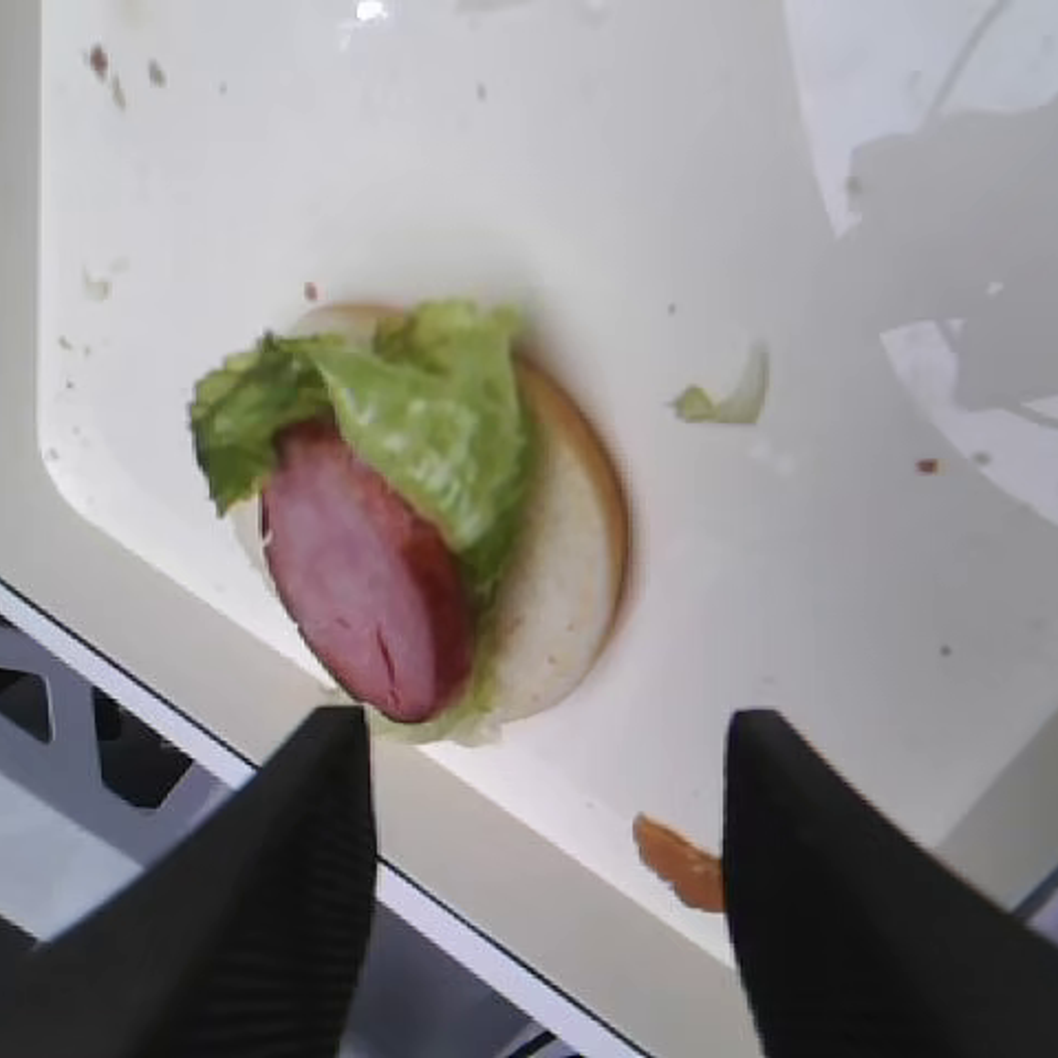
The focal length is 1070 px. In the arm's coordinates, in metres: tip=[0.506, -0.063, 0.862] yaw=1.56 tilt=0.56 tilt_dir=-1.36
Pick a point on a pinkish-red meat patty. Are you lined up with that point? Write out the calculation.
Pinkish-red meat patty: at (364, 574)
Where the gripper would land: (804, 493)
Offset right in the picture ≈ -0.066 m
Offset up in the picture ≈ -0.019 m
Picture right, in the arm's axes = (cos(yaw), sin(yaw)) = (cos(1.56), sin(1.56)) = (0.011, 1.000)
Picture up, in the arm's axes = (-sin(yaw), cos(yaw)) = (-1.000, 0.011)
Move = offset right × picture right + offset up × picture up = -0.066 × (0.011, 1.000) + (-0.019) × (-1.000, 0.011) = (0.018, -0.066) m
Goal = tip + move = (0.506, -0.063) + (0.018, -0.066) = (0.524, -0.129) m
Length of the move = √(0.018² + (-0.066)²) = 0.068 m
Lined up (within 0.02 m)? 0.068 ≥ 0.02, so no
